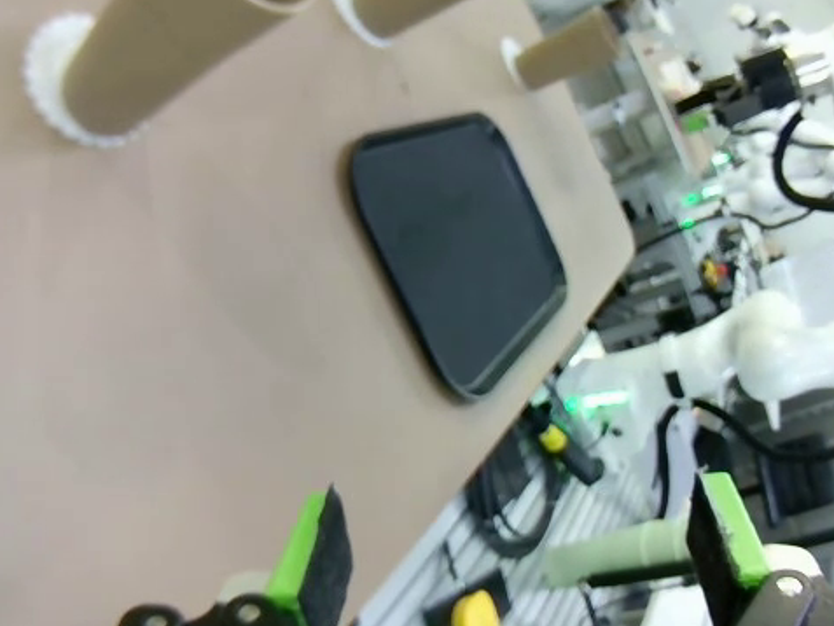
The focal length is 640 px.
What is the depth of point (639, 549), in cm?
77.5
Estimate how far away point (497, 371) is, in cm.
63.0
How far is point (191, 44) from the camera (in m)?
0.280
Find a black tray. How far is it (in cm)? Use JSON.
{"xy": [448, 210], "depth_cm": 65.4}
